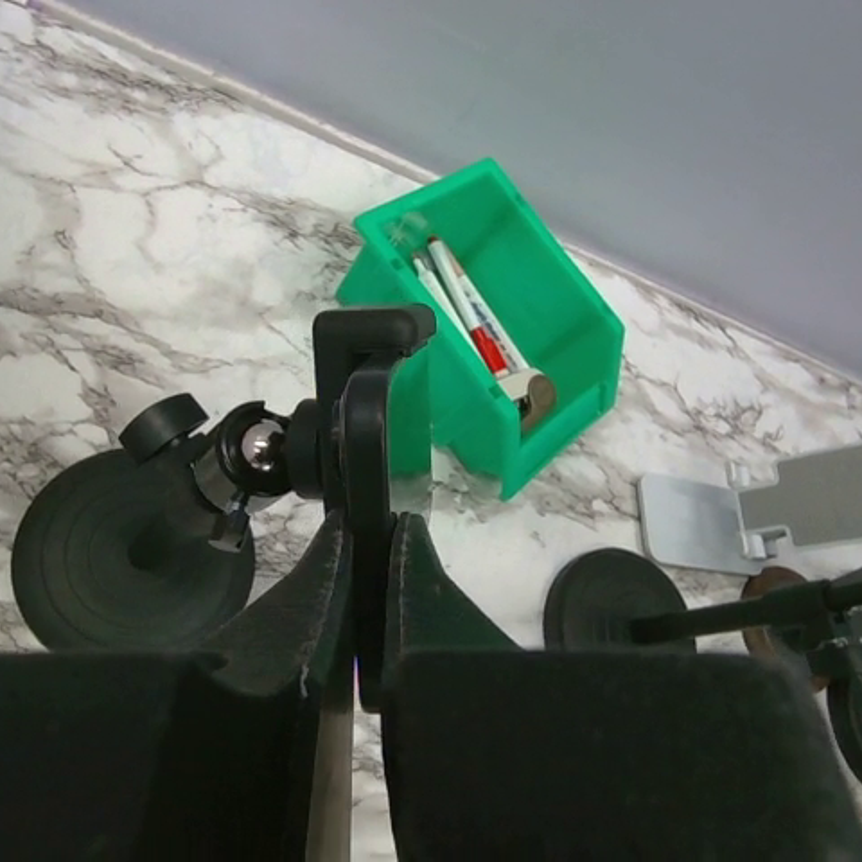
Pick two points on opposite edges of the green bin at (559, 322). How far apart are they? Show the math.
Actual size ≈ 18.6 cm
Edges: (387, 203), (572, 439)
Size in the image = √((572 − 387)² + (439 − 203)²) = 300 px
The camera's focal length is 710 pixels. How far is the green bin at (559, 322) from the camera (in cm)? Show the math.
Depth = focal length × actual size ÷ size in the image = 710 × 18.6 ÷ 300 = 44.0 cm
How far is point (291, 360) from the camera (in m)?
0.429
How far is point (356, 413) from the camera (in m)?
0.129
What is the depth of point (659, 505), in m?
0.502
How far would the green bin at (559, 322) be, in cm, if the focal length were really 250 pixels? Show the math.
Depth = focal length × actual size ÷ size in the image = 250 × 18.6 ÷ 300 = 15.5 cm
